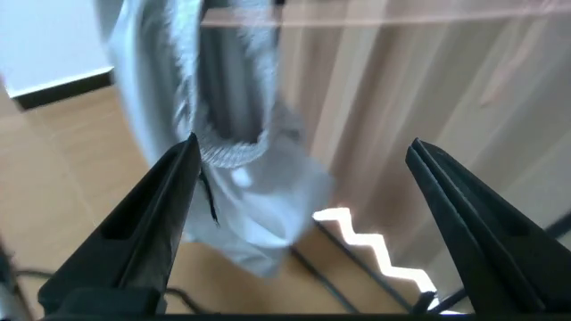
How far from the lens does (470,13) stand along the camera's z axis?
1.874 ft

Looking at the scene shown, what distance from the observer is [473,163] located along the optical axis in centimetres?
72.4
